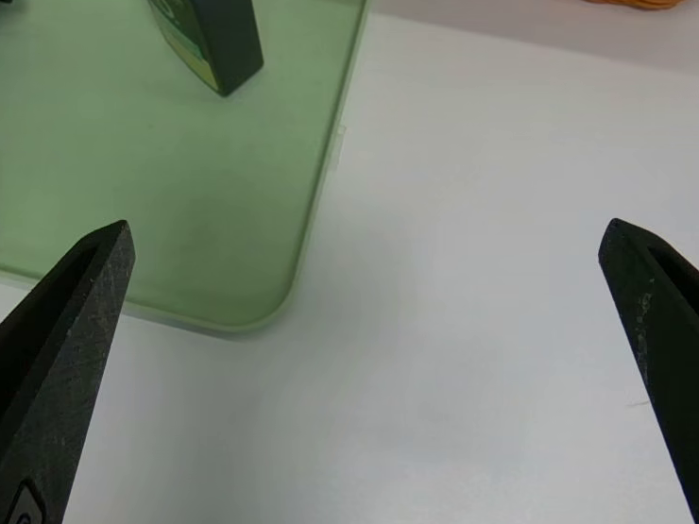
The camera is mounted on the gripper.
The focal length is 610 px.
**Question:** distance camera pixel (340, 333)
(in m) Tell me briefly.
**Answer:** It's 0.339 meters away.

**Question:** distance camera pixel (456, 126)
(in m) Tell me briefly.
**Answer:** It's 0.374 meters away.

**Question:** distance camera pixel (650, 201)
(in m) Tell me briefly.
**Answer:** It's 0.364 meters away.

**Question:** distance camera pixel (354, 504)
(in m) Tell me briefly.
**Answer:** It's 0.315 meters away.

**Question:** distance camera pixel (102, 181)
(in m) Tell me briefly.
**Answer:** It's 0.358 meters away.

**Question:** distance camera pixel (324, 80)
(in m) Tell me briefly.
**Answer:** It's 0.379 meters away.

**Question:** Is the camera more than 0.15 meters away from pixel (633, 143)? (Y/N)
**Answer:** Y

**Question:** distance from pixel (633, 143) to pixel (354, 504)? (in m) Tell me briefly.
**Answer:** About 0.263 meters.

